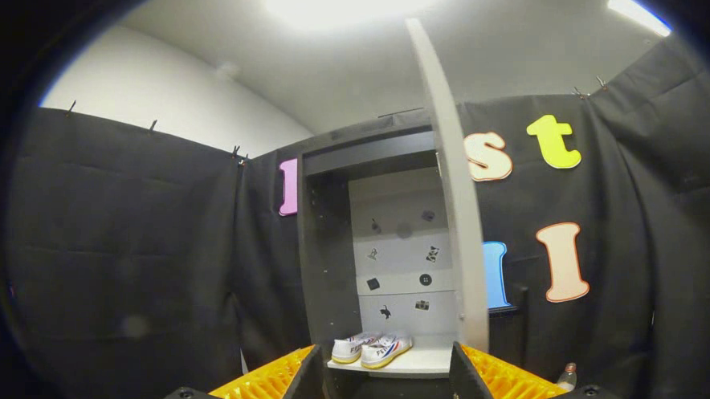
**Estimate the camera's range to the pale shelf at <426, 360>.
A) 29.9 centimetres B) 48.9 centimetres**
B)

**What distance is the point at <187, 241> from the camera at?
A) 105.5 centimetres B) 186.6 centimetres**
A)

**I'd like the distance from the camera to the shoe cabinet at <329, 266>.
A) 106.0 centimetres B) 70.6 centimetres C) 47.0 centimetres**
B)

**Range to the point at <536, 201>?
A) 148.0 centimetres B) 77.6 centimetres**
B)

**Which is the far one, the point at <558, 243> or the point at <503, 140>?
A) the point at <558, 243> B) the point at <503, 140>**
B)

**How far back from the lens is the point at <521, 278>?
A) 209.9 centimetres B) 71.0 centimetres C) 146.3 centimetres D) 101.9 centimetres**
B)

**Which sits further from the lens, the point at <448, 276> or the point at <292, 224>?
A) the point at <448, 276> B) the point at <292, 224>**
B)

